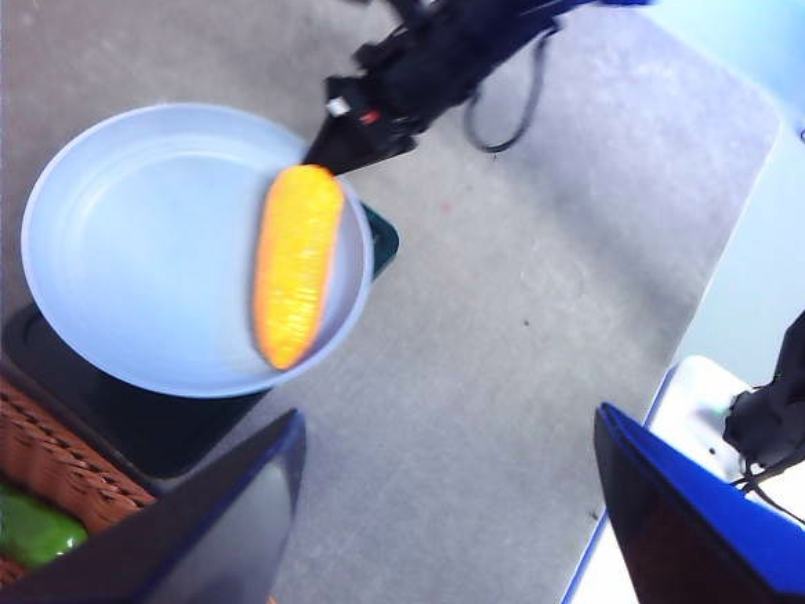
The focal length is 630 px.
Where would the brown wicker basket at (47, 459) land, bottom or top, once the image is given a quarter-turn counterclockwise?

Bottom

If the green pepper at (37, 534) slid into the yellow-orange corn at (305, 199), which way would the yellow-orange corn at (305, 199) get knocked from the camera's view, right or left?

Right

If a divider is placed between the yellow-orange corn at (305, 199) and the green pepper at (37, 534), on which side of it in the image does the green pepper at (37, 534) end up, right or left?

Left

